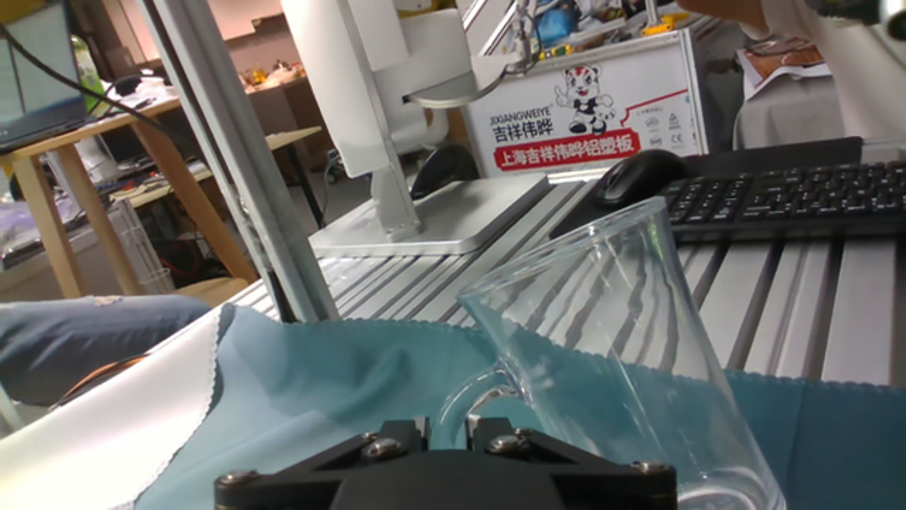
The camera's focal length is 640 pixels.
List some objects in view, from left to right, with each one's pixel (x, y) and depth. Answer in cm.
1. laptop: [34, 106], 124.5 cm
2. wooden stool: [215, 292], 156.8 cm
3. teal cloth: [285, 394], 48.3 cm
4. black computer mouse: [449, 163], 90.0 cm
5. white sign board: [595, 109], 243.8 cm
6. black computer mouse: [643, 174], 64.1 cm
7. black mouse pad: [847, 150], 61.5 cm
8. black keyboard: [852, 199], 47.6 cm

